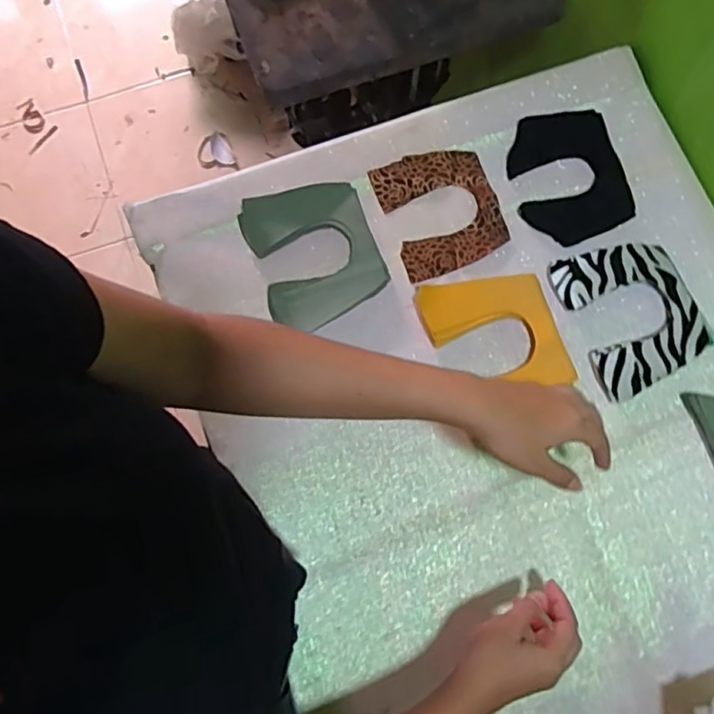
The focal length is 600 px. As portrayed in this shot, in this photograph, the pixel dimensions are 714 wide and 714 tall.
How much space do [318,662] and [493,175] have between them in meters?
0.54

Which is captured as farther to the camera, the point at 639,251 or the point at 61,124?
the point at 61,124

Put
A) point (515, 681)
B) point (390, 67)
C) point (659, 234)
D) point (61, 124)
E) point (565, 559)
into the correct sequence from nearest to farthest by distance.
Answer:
point (515, 681) → point (565, 559) → point (659, 234) → point (390, 67) → point (61, 124)

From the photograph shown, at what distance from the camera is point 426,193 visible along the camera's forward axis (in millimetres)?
679

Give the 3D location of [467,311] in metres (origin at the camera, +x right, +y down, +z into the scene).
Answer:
(0.114, -0.047, 0.621)

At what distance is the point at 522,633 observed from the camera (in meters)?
0.48

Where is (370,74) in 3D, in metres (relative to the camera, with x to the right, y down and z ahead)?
(0.017, -0.347, 0.740)

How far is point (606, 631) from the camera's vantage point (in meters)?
0.57

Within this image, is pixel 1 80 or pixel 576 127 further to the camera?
pixel 1 80

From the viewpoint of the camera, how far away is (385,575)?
1.917 ft

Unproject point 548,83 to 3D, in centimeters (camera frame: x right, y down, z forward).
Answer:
(22.0, -31.5, 69.3)

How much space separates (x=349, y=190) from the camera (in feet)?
2.16

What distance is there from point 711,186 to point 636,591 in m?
0.45

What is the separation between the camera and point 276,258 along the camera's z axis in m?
0.68

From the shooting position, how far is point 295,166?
0.67m

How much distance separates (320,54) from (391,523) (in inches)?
21.35

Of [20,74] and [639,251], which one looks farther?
[20,74]

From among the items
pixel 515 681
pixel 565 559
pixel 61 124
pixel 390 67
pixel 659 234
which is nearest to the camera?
pixel 515 681

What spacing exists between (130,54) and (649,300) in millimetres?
1578

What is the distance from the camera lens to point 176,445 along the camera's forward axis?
0.49 meters

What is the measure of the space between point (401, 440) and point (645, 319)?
0.28 metres

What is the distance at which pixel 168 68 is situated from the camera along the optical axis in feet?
5.28

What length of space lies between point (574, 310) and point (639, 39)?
355mm
